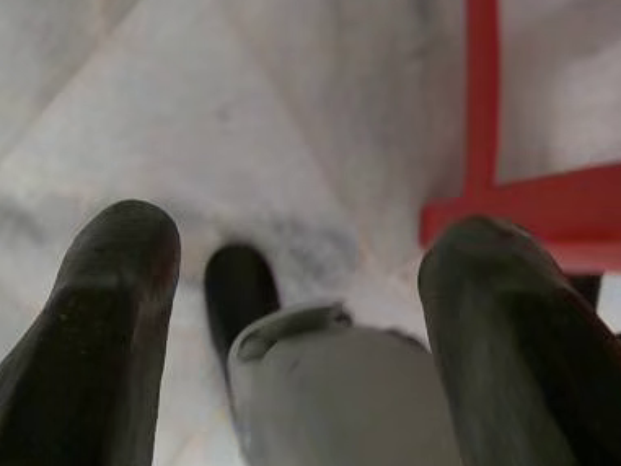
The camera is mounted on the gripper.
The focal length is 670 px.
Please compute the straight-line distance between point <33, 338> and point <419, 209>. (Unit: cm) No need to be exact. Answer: It comes to 61 centimeters.
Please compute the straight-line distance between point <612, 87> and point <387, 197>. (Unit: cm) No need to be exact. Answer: It comes to 25 centimeters.
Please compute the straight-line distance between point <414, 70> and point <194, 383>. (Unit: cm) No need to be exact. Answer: It comes to 37 centimeters.
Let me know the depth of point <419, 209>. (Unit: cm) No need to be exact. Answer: 66 centimeters or so.
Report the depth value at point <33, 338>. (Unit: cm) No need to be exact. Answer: Approximately 7 centimeters.
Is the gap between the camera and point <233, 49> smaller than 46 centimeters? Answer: no
